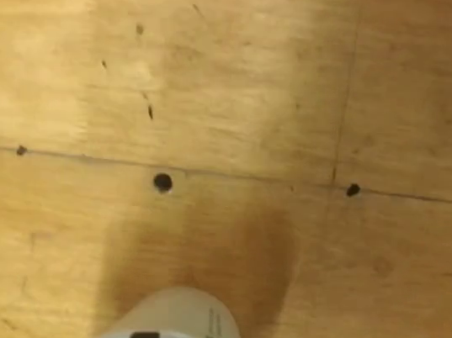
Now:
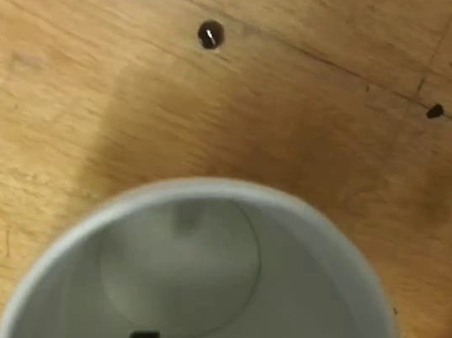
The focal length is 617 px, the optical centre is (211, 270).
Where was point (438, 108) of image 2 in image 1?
[354, 187]
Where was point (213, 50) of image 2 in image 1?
[167, 193]
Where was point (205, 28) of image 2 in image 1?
[157, 180]
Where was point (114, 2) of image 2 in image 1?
[88, 180]
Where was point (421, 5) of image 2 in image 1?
[315, 116]
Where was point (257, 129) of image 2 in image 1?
[215, 239]
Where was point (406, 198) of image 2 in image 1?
[350, 260]
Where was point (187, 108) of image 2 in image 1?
[159, 238]
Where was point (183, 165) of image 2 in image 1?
[168, 278]
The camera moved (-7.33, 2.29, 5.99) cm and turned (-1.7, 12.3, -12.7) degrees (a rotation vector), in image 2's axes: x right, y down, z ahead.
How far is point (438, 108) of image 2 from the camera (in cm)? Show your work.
Match in image 1: (354, 187)
Lens distortion: small
Without the rotation = (354, 187) rotated by (1.7, -12.3, 12.7) degrees = (237, 189)
Parallax in x = 237 − 438 = -201 px
Pixels from centre = 237 − 211 = 26 px
Depth = (focal length × move right − pixels from centre × move ahead) ÷ parallax = (617 × (-7.33) − 26 × 5.99) ÷ (-201) = (-4522.61 − 155.74) ÷ (-201) = -4678.35 ÷ (-201) = 23.3 cm
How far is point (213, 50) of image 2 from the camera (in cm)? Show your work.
Match in image 1: (167, 193)
Lens distortion: small
Without the rotation = (167, 193) rotated by (1.7, -12.3, 12.7) degrees = (52, 148)
Parallax in x = 52 − 213 = -161 px
Pixels from centre = 52 − 211 = -159 px
Depth = (focal length × move right − pixels from centre × move ahead) ÷ parallax = (617 × (-7.33) − (-159) × 5.99) ÷ (-161) = (-4522.61 − (-952.41)) ÷ (-161) = -3570.2 ÷ (-161) = 22.2 cm
